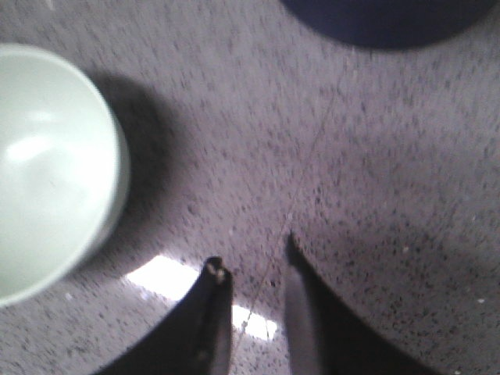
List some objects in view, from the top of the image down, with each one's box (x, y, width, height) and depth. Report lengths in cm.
- dark blue bowl: [282, 0, 214, 48]; 21.1 cm
- white bowl: [0, 45, 130, 261]; 23.5 cm

